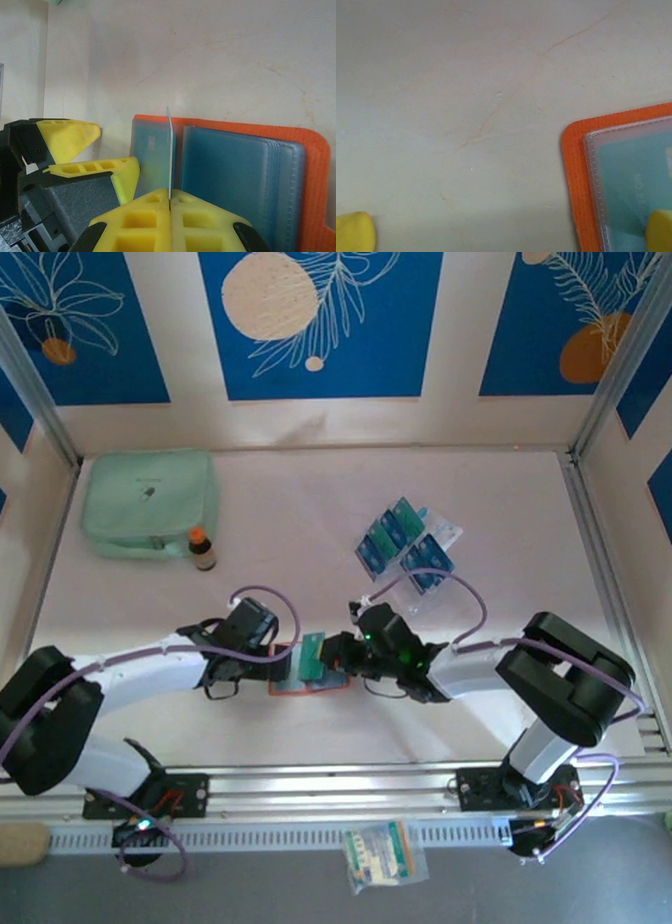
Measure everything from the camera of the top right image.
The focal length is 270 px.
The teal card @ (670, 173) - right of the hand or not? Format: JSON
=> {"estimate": true}
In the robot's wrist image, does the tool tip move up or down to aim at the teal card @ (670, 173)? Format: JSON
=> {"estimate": "up"}
